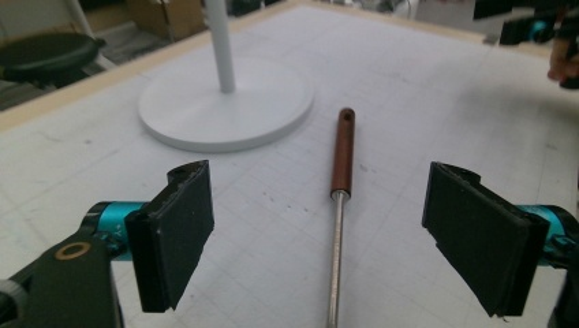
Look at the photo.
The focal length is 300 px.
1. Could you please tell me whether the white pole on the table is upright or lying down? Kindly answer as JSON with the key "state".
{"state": "upright"}
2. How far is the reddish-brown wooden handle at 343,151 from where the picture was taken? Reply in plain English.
Estimated at 271 mm.
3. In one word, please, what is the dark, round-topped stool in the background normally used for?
Sitting
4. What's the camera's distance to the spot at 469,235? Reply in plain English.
Roughly 80 mm from the viewpoint.
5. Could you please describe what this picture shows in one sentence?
A tool with a reddish-brown handle and a thin metal shaft lies on a white tabletop between two black gripper fingers, with a round white base and pole behind it.
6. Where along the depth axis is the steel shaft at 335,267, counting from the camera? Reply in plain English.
I'd say 205 mm.
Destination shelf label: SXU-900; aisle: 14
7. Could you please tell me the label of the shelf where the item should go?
The destination shelf label is SXU-900.
